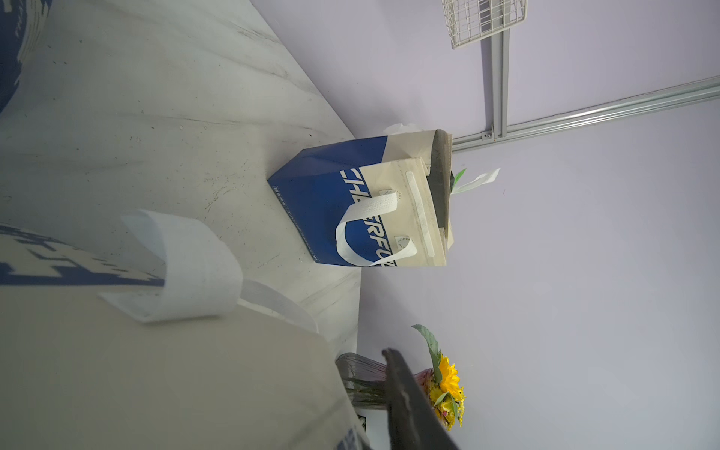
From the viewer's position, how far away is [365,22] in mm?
487

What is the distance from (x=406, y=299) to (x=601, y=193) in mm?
524

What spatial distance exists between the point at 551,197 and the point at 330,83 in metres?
0.611

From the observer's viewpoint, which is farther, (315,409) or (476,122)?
(476,122)

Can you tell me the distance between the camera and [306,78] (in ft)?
1.878

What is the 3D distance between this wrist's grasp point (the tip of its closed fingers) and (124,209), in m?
0.303

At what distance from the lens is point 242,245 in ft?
1.282

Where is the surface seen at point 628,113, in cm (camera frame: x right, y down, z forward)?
(65.0, -24.0, 59.8)

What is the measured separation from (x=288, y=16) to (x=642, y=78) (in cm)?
75.4

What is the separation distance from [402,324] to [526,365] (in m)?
0.292

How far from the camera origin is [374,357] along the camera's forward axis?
0.726m

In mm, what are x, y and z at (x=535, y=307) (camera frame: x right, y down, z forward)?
(420, 186, 586)

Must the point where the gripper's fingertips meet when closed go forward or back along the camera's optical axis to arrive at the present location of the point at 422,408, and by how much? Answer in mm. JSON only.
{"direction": "back", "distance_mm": 29}

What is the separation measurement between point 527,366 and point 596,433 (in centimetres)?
13.9

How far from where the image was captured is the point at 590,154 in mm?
617

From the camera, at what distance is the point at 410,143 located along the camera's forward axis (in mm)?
361

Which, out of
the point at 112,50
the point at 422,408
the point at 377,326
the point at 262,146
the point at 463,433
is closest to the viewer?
the point at 422,408

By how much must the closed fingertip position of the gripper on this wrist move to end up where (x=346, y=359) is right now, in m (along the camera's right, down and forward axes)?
(-0.018, 0.252, 0.499)

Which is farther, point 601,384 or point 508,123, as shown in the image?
point 508,123

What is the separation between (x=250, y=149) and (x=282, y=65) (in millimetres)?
201

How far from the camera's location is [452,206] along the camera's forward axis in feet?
2.444

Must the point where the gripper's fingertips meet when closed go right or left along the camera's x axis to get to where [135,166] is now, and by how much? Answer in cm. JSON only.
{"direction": "left", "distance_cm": 24.0}

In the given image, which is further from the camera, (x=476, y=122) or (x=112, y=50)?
(x=476, y=122)

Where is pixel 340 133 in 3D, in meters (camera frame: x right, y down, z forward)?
(-0.036, -0.226, 0.689)

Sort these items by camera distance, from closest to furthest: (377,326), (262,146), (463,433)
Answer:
(262,146), (463,433), (377,326)

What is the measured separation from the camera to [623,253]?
0.541m

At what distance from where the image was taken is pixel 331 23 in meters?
0.492
